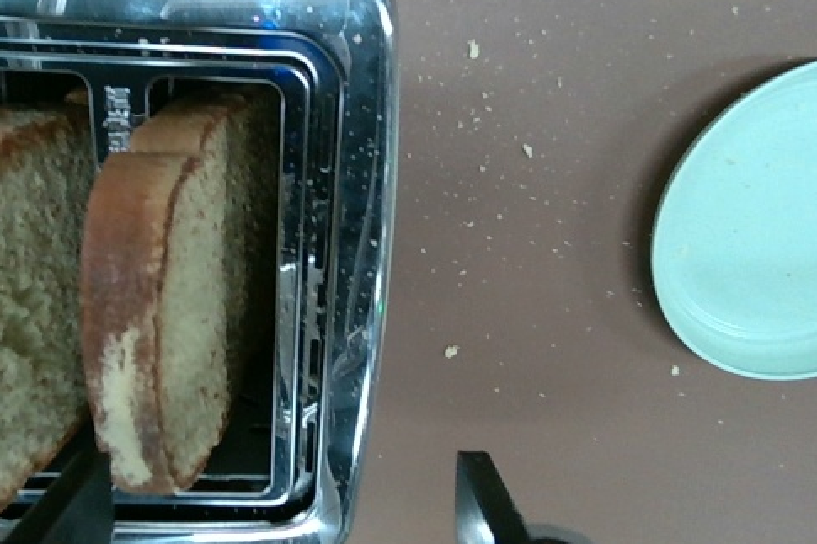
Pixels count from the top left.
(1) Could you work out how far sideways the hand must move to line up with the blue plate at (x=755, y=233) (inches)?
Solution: right 10.5 inches
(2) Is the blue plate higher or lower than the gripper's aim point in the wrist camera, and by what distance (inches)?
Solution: up 1.5 inches
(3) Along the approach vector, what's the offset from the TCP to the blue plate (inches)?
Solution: about 9.0 inches
